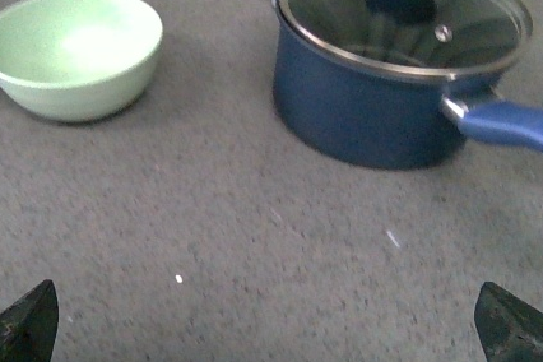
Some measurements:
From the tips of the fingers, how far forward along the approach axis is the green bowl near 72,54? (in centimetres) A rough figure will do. 35
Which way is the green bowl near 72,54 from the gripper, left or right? left
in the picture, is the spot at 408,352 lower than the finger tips yes
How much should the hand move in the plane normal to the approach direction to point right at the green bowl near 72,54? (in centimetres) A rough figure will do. 13 to the left, 5 down
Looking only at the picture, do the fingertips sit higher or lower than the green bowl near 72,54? lower
